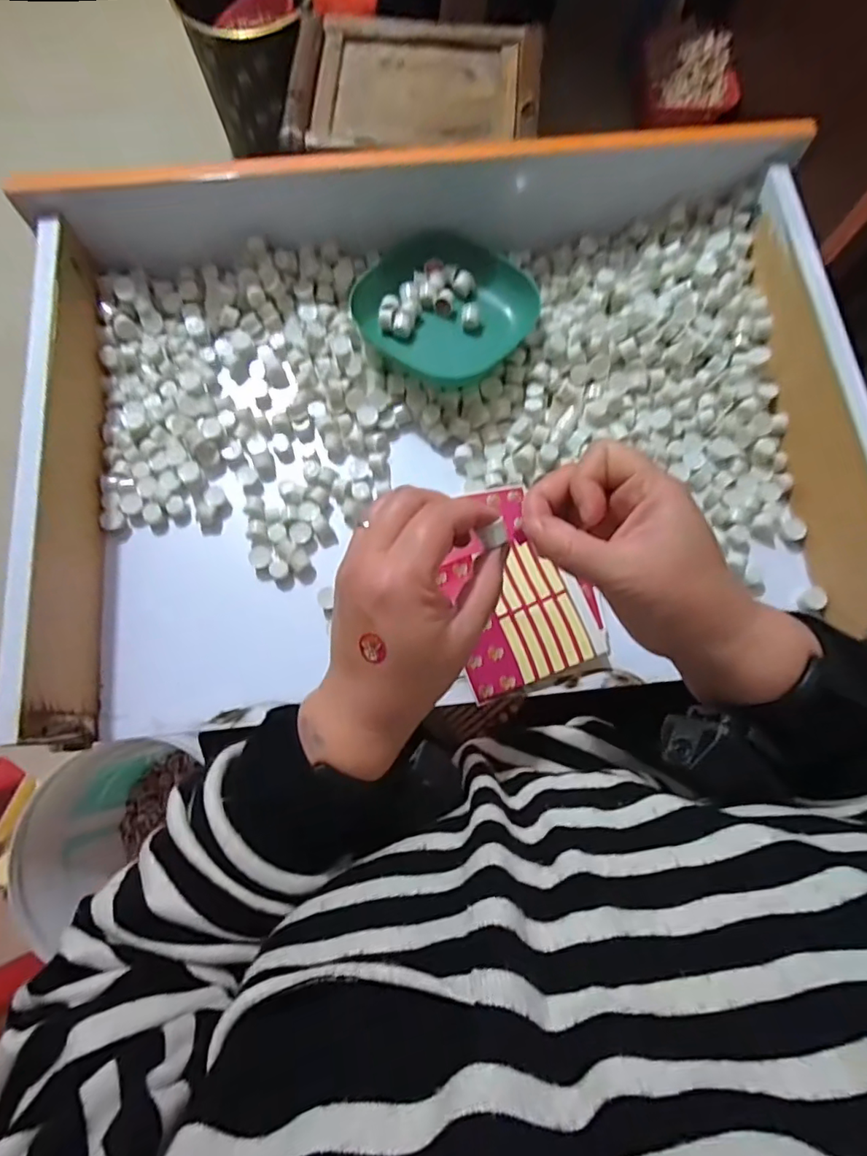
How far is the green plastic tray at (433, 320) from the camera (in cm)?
45.1
